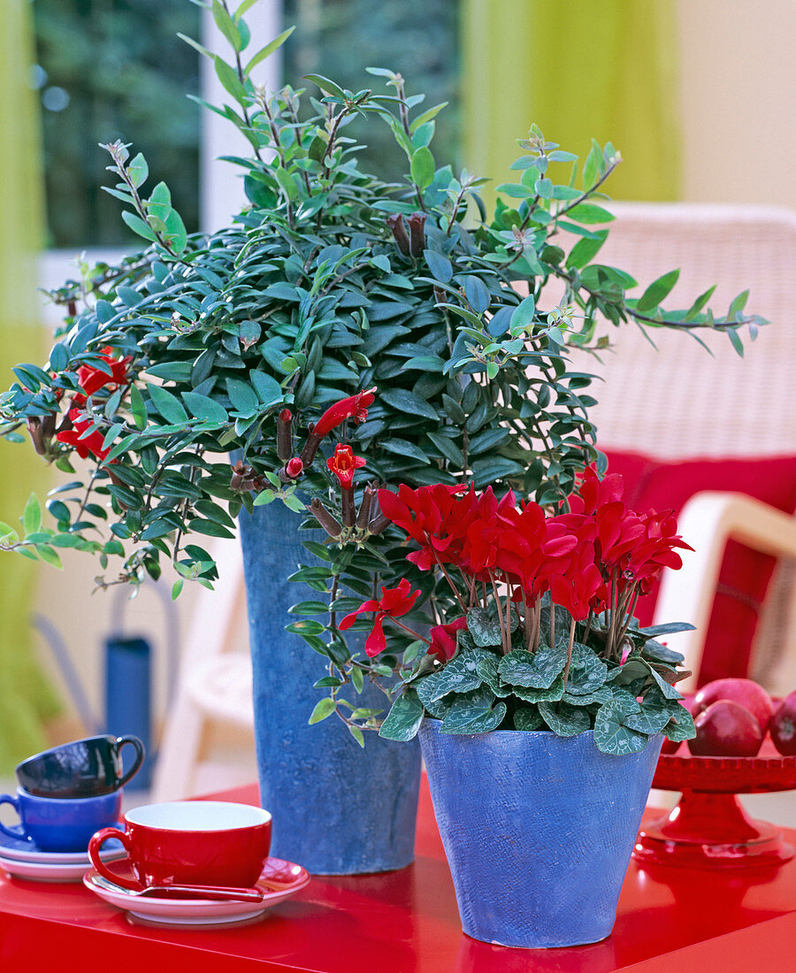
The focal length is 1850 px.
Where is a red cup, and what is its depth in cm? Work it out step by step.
Position in the image: (190, 844)
Edge pixels: (88, 849), (270, 839)
Size in pixels = sqrt((270 - 88)**2 + (849 - 839)**2) = 182 px
True size ~ 12.2 cm
Depth = focal length * true size / size in pixels = 1850 * 12.2 / 182 = 124.0 cm
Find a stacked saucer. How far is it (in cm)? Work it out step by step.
Position in the image: (195, 905)
Edge pixels: (87, 887), (307, 884)
Size in pixels = sqrt((307 - 87)**2 + (887 - 884)**2) = 220 px
True size ~ 14.8 cm
Depth = focal length * true size / size in pixels = 1850 * 14.8 / 220 = 124.5 cm
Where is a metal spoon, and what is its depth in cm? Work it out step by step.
Position in the image: (200, 892)
Edge pixels: (125, 891), (264, 894)
Size in pixels = sqrt((264 - 125)**2 + (894 - 891)**2) = 139 px
True size ~ 9.4 cm
Depth = focal length * true size / size in pixels = 1850 * 9.4 / 139 = 125.1 cm
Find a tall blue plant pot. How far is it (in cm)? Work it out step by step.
Position in the image: (319, 757)
Edge pixels: (246, 515), (363, 871)
Size in pixels = sqrt((363 - 246)**2 + (871 - 515)**2) = 375 px
True size ~ 28.4 cm
Depth = focal length * true size / size in pixels = 1850 * 28.4 / 375 = 140.1 cm
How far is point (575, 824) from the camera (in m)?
1.19
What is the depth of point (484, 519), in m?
1.20
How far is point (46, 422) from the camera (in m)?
1.34
